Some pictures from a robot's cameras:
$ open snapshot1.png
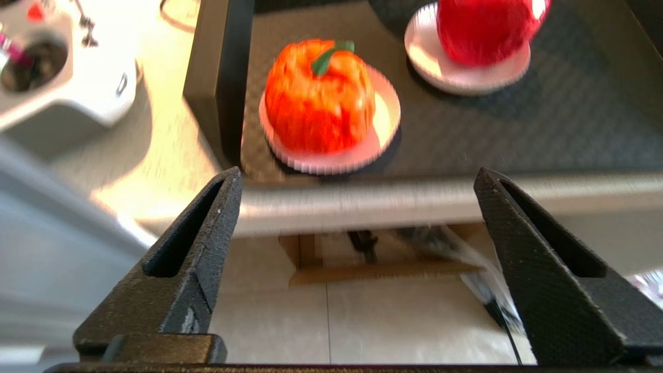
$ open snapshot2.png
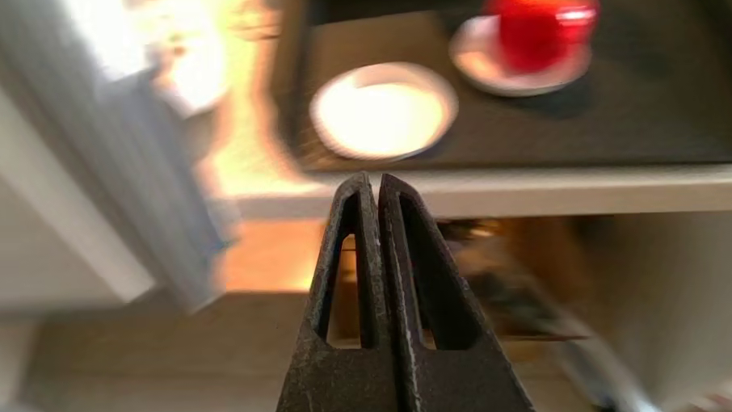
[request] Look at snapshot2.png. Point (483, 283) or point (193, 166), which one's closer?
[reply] point (193, 166)
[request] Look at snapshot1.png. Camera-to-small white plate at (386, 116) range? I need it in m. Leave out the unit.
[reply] 0.260
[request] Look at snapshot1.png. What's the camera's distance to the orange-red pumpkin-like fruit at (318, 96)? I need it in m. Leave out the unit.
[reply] 0.201
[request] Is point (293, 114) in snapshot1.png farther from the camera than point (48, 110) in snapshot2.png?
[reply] No.
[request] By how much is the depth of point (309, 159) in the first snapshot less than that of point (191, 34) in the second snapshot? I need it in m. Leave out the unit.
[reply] 0.242
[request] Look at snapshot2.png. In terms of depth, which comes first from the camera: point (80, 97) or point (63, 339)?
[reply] point (80, 97)
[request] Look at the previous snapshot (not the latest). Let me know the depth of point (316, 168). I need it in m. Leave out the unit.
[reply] 0.238
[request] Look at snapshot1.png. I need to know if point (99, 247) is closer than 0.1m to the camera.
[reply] No.
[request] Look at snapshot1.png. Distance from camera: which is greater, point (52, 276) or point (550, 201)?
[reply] point (550, 201)
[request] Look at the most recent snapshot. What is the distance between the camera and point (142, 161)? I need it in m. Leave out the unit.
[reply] 0.315
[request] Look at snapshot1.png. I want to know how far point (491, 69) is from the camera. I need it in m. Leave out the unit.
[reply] 0.278
